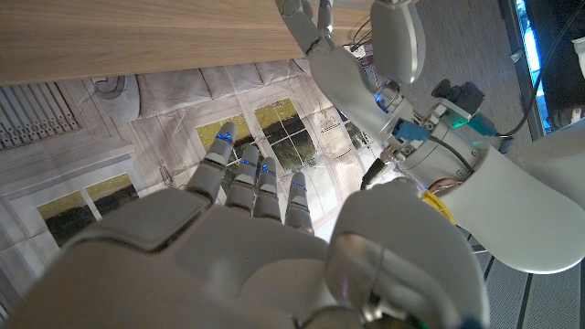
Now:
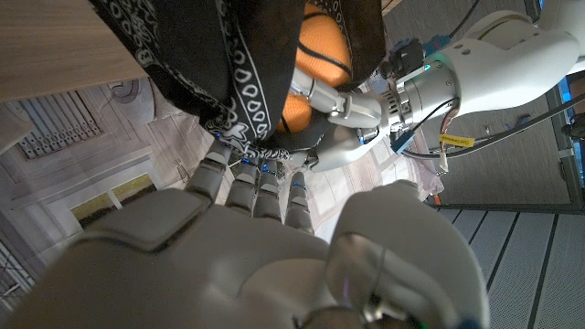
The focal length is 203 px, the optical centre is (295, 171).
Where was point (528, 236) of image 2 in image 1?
hidden
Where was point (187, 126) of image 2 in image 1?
[173, 127]
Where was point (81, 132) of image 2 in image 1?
[57, 126]
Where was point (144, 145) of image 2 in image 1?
[126, 144]
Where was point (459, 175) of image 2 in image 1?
hidden
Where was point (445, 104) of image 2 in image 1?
moved
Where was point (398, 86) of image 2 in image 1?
moved
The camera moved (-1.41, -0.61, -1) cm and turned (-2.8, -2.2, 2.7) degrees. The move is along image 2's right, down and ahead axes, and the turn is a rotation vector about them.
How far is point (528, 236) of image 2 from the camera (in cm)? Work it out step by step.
In image 1: hidden, so can't triangulate
Depth ~ 147.2 cm
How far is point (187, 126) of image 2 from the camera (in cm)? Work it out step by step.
In image 1: (173, 127)
Lens distortion: small
Without the rotation = (173, 127) rotated by (2.8, 2.2, -2.7) degrees = (180, 123)
Parallax in x = 180 - 187 = -7 px, too small to triangulate
Depth ~ 58.7 cm
